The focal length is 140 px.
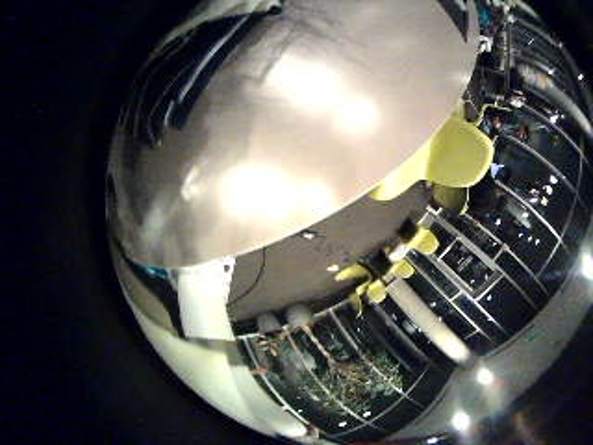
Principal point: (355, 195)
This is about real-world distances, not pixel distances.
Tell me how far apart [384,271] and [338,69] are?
3.234 meters

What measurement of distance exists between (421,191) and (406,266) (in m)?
1.661

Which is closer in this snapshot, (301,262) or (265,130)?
(265,130)

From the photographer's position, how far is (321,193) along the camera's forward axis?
0.135 meters

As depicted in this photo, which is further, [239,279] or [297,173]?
[239,279]

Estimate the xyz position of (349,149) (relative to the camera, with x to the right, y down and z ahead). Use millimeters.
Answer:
(-6, -44, 126)

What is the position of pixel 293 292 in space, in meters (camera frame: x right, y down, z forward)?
(-0.975, 1.502, 1.794)

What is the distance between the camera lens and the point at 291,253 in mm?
1299

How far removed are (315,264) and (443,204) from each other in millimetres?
1671

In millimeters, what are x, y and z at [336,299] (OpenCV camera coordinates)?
(-546, 2869, 3294)

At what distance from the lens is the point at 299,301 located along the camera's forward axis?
6.967ft

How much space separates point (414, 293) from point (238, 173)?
13.270 ft

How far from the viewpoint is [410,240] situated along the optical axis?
2477 millimetres

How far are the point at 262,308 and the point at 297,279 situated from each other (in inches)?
41.50

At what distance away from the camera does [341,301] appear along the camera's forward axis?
10.064 ft

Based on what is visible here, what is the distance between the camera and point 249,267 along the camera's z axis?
1.066 m

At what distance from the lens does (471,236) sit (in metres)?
3.421

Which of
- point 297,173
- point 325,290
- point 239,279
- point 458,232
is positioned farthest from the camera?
point 458,232

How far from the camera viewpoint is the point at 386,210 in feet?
6.363

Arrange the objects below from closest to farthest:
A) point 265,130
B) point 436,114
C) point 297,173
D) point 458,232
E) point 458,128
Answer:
point 265,130, point 297,173, point 436,114, point 458,128, point 458,232

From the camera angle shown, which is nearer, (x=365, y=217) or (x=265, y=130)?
(x=265, y=130)

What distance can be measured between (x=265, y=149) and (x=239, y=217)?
0.062m

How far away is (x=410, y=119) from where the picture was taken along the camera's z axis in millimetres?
151
